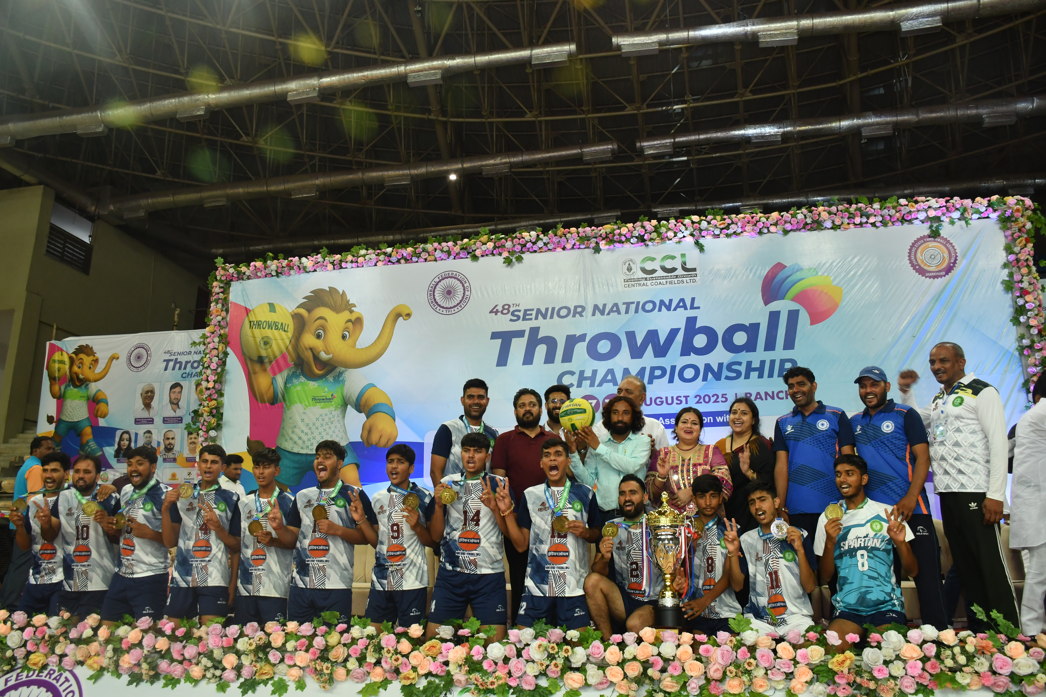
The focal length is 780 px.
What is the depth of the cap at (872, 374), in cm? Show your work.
Edge pixels: (854, 381), (887, 379)
Real size ≈ 20.8 cm
Apparent size = √((887 − 854)² + (381 − 379)²) = 33 px
Depth = focal length × real size / apparent size = 780 × 20.8 / 33 = 491.6 cm
